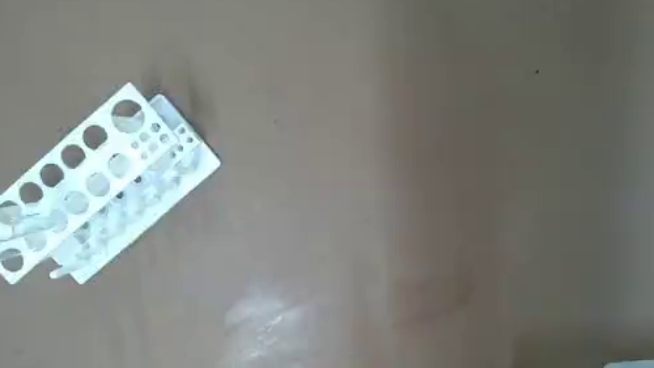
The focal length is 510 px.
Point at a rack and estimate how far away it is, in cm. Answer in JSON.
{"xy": [89, 198], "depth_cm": 48.2}
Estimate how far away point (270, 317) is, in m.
0.605
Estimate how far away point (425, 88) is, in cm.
56.3
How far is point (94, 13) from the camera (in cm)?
54.4
